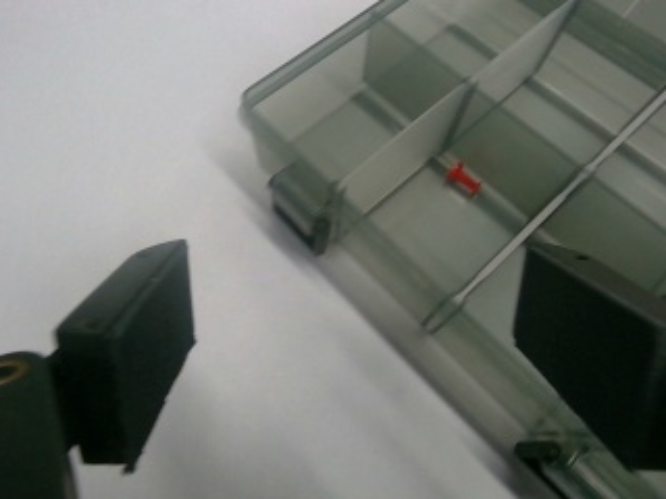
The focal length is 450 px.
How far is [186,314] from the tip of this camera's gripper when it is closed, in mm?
40

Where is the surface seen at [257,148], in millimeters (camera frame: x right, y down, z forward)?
(-30, -39, 174)

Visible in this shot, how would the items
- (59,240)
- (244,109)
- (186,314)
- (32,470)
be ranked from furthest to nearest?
(59,240) → (244,109) → (186,314) → (32,470)

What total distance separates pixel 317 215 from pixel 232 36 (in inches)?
4.83

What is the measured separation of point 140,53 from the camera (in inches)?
8.31

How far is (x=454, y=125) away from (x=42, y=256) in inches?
6.63

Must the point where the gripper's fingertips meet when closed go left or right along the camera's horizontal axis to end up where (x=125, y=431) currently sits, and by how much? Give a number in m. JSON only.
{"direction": "left", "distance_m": 0.034}

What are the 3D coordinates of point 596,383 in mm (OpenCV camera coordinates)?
(43, 22, 76)

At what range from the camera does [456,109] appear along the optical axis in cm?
16.6

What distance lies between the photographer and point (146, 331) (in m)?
0.072

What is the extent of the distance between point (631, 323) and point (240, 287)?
0.128 m

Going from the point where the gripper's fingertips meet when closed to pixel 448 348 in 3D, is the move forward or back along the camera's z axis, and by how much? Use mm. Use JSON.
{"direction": "forward", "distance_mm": 42}

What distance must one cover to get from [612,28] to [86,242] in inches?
8.59

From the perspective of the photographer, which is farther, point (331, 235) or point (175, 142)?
point (175, 142)

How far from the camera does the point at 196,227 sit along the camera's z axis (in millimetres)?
178

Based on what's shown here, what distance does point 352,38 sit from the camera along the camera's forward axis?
17.5 cm

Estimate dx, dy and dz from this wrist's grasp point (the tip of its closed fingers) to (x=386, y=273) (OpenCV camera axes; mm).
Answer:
(14, 0, 40)

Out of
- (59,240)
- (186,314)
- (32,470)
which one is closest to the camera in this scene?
(32,470)

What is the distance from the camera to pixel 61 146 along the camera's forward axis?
190mm

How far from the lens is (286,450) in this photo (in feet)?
0.485

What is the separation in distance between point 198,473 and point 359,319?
0.074m

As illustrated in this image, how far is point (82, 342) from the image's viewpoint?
0.062 meters

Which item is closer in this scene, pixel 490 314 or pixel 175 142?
pixel 490 314

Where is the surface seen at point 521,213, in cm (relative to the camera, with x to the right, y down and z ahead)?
(7.4, -1.4, 18.2)

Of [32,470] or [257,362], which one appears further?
[257,362]

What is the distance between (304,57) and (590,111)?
0.132 meters

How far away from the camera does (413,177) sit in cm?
18.7
